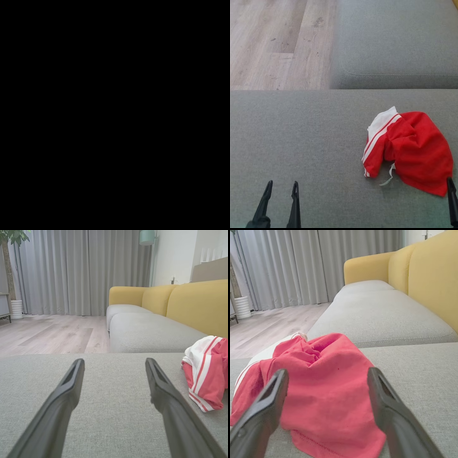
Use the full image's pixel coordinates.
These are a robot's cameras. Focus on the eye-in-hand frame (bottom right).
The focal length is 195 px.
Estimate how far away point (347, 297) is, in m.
1.403
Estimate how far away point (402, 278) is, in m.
1.584
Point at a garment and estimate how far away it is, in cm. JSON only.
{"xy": [321, 390], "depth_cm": 22.4}
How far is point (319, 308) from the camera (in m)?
3.236
